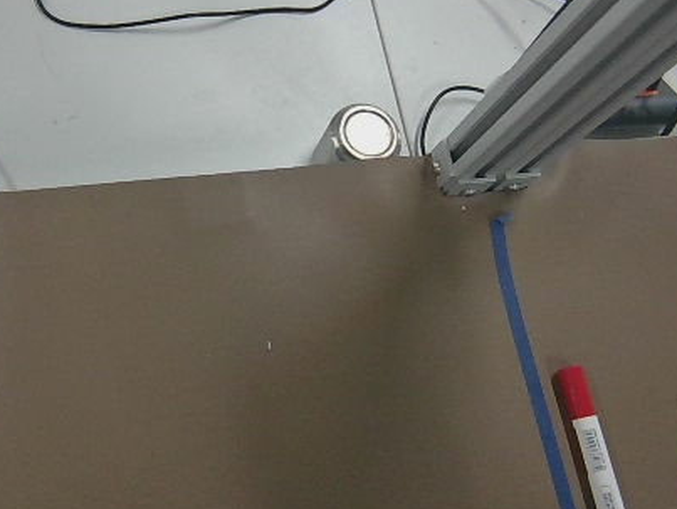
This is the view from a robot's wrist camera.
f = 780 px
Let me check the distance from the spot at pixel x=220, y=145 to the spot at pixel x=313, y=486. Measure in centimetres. Approximately 28.0 centimetres.
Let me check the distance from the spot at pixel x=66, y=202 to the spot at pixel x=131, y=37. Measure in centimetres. Approximately 21.8 centimetres.
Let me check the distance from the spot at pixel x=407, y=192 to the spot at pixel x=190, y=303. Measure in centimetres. Approximately 15.8 centimetres.
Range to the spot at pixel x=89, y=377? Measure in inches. Estimated at 16.6 inches.
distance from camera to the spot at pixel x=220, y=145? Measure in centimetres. It's roughly 60.2 centimetres from the lens.
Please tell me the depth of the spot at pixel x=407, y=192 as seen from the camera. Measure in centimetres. 50.7 centimetres from the camera.
